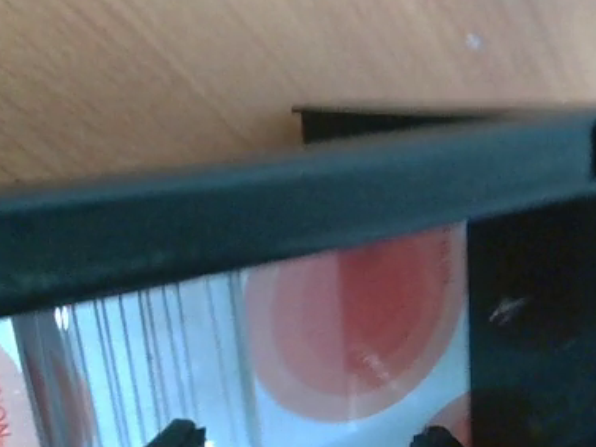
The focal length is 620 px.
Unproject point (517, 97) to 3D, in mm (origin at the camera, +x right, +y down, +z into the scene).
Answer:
(59, -34, 168)

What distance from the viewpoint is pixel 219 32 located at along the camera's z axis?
0.129 m

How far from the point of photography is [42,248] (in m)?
0.050

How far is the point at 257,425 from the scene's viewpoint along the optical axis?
0.449ft

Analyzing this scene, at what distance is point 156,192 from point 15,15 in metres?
0.080

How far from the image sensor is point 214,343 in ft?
0.426

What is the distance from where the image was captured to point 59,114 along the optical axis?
0.119 m

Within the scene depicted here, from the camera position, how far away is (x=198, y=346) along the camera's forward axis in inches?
5.06

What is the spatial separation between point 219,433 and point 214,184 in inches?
3.68

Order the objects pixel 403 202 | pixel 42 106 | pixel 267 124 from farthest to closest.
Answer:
pixel 267 124 → pixel 42 106 → pixel 403 202

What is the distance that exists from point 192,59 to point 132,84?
13 millimetres

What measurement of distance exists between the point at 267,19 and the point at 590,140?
81 mm

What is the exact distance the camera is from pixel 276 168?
2.24 inches

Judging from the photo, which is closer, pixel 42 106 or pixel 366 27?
pixel 42 106

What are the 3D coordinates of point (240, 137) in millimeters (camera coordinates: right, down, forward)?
(-12, -19, 135)

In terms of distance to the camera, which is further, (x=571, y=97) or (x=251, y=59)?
(x=571, y=97)

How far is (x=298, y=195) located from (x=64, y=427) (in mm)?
88

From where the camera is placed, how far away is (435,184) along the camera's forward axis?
6.4cm

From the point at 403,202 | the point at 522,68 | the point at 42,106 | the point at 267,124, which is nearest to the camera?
the point at 403,202

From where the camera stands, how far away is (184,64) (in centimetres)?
12.7

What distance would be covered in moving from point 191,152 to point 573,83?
11.3cm

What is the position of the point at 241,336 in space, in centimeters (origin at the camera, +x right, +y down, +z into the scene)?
(-1.2, 2.4, 13.2)

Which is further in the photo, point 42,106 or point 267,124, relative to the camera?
point 267,124
